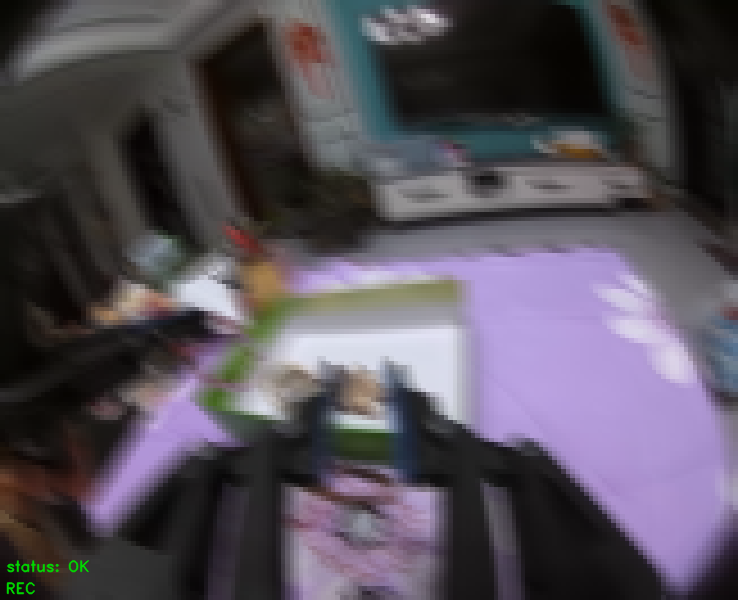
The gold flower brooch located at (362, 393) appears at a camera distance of 0.12 metres.
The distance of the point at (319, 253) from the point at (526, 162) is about 1.53 metres.
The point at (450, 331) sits 0.36 metres from the camera.
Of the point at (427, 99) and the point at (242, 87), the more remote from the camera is the point at (242, 87).
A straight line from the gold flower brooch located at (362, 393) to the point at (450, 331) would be 0.27 metres long.
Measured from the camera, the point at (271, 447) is 0.07 metres away.
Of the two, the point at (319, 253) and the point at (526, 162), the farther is the point at (319, 253).
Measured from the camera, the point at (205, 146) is 2.15 metres away.
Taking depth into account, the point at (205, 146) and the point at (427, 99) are 2.07 metres apart.
